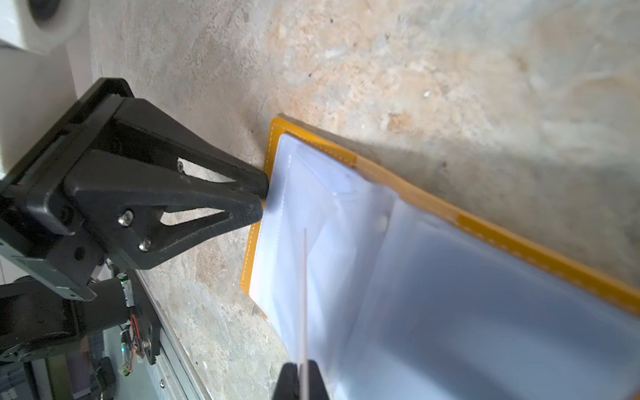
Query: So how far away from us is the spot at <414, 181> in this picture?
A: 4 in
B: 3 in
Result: A
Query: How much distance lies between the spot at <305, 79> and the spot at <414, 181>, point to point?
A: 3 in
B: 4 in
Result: A
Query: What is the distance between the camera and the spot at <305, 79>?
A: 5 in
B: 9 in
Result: A
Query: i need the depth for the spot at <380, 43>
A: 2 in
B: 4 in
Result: B
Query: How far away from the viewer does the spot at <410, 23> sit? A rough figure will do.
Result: 4 in.
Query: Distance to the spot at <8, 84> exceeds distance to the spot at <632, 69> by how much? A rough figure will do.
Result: 1 in.
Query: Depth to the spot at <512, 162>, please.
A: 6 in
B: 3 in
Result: B
